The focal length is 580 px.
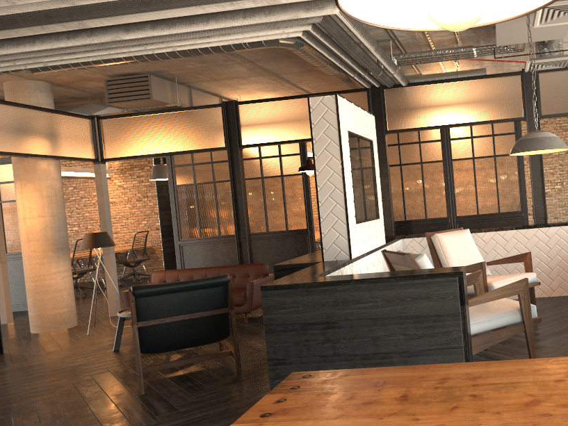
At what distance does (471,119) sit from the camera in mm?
7006

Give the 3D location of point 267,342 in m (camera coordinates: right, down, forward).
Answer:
(-0.08, 0.75, 3.50)

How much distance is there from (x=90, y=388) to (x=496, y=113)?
16.9ft

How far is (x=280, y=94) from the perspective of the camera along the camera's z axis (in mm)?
9674

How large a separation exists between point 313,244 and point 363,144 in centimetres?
385

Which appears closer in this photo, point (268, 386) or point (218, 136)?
point (268, 386)

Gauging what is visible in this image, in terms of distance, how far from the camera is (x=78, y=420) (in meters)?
4.27

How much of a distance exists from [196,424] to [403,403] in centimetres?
274

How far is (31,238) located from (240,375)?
14.5 feet

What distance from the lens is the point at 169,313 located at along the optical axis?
188 inches

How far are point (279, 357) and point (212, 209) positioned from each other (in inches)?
242

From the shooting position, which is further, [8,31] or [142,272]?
[142,272]

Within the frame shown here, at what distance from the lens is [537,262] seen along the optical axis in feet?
19.9

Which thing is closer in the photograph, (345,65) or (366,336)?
(366,336)

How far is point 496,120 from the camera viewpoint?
6.87 m

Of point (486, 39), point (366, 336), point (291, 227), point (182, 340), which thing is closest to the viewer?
point (366, 336)

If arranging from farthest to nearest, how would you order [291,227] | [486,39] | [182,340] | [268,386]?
1. [291,227]
2. [486,39]
3. [182,340]
4. [268,386]

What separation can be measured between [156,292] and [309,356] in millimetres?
1649

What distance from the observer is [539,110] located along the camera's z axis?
666 cm

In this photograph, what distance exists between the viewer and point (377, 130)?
24.4ft

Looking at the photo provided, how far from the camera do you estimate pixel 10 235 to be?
10732mm

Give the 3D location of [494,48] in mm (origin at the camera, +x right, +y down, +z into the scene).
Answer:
(2332, -1875, 6215)

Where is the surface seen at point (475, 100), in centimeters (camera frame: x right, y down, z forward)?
(237, -143, 698)
